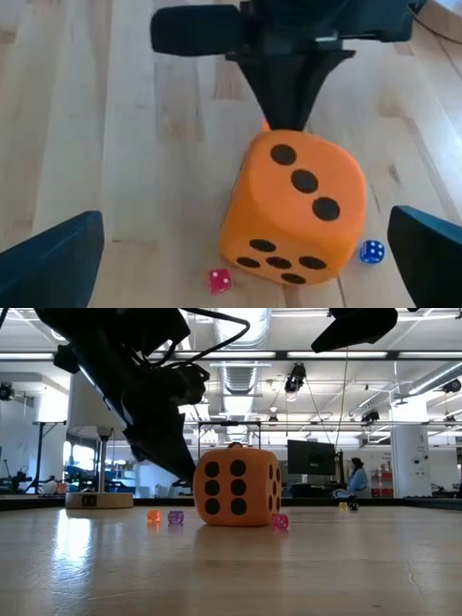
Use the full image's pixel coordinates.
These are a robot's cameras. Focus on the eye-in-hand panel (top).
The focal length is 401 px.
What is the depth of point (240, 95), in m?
0.393
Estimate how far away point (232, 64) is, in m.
0.417
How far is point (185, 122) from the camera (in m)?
0.362
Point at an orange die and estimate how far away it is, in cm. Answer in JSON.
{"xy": [293, 208], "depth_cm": 23.7}
